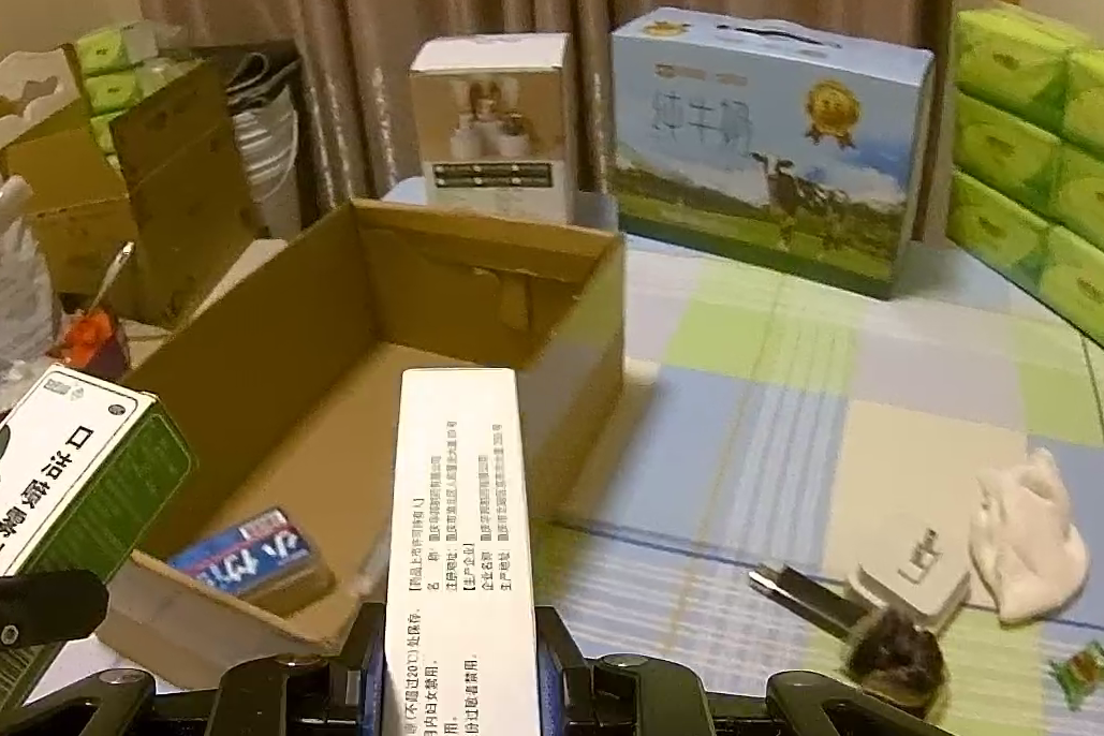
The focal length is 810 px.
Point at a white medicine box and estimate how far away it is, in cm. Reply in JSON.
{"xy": [460, 583], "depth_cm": 13.0}
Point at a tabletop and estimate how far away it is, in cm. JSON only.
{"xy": [836, 389], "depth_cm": 55.2}
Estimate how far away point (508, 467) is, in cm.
14.8
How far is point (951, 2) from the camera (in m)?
1.11
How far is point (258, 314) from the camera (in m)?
0.52
